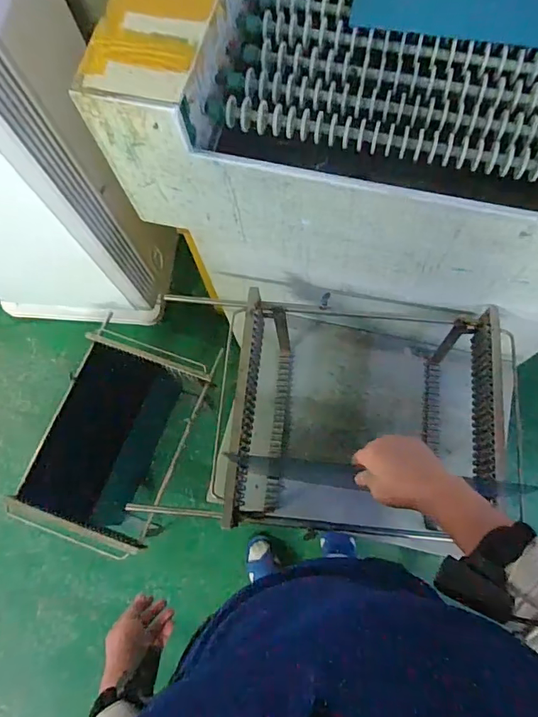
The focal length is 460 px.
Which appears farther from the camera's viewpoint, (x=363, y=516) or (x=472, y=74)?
(x=363, y=516)

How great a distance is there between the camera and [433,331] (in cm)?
96.5

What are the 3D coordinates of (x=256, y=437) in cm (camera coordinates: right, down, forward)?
(-2.6, 18.0, 102.9)

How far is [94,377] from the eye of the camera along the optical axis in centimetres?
144.9

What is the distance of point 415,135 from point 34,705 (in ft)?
5.834

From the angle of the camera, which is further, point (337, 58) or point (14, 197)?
point (14, 197)

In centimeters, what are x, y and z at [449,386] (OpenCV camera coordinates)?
(41.2, 6.7, 101.7)

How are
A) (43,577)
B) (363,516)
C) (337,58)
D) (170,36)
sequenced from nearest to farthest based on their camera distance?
(170,36), (337,58), (363,516), (43,577)

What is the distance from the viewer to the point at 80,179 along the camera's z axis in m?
1.114

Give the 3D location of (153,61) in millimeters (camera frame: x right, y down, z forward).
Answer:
(-147, -381, 625)

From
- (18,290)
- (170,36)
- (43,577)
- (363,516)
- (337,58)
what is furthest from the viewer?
(18,290)

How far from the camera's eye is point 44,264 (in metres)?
1.618

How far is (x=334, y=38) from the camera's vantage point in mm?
716

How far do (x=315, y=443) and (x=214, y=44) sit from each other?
0.751 m

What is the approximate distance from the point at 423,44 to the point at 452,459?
77.1cm

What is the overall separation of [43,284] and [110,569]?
3.222ft

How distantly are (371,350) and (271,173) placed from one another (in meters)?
0.543

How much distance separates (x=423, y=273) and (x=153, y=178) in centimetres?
46.1

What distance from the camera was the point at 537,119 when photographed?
0.644 meters

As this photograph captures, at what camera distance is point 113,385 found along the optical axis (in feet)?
4.764

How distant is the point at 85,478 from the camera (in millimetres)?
1399

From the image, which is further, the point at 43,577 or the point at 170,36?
the point at 43,577

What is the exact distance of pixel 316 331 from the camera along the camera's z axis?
3.633ft
